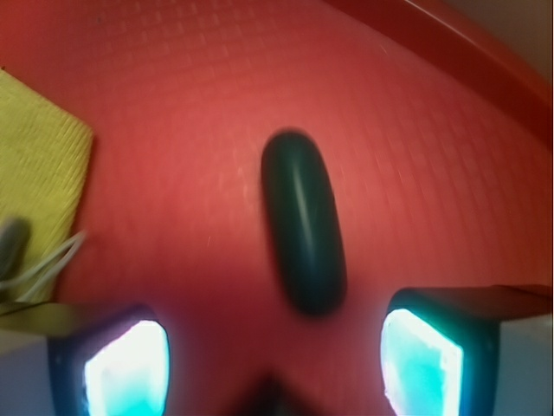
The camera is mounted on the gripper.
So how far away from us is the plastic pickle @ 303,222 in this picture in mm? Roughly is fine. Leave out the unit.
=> 98
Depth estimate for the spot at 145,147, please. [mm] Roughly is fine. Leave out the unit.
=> 114
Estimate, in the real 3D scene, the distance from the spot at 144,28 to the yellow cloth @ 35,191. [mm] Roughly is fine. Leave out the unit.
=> 81
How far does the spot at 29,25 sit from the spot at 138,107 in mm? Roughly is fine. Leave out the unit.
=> 68
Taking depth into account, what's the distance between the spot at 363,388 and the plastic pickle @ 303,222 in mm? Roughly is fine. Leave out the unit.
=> 76
